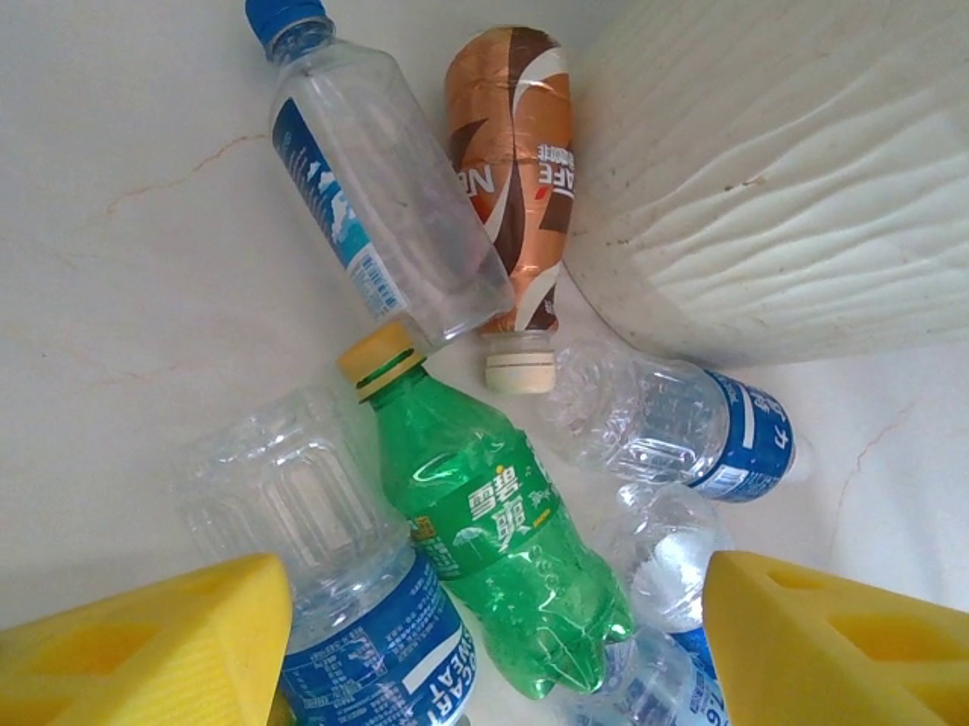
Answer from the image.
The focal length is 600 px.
1. Which should a helper touch first if told to work through the objects from right to left in this photo, the green soda bottle @ <473, 490> or the blue cap @ <274, 21>?
The green soda bottle
2. If a tool sits on the left side of the blue cap @ <274, 21> in the camera's view and pushes it sideways, will the blue cap @ <274, 21> move away from the gripper?
No
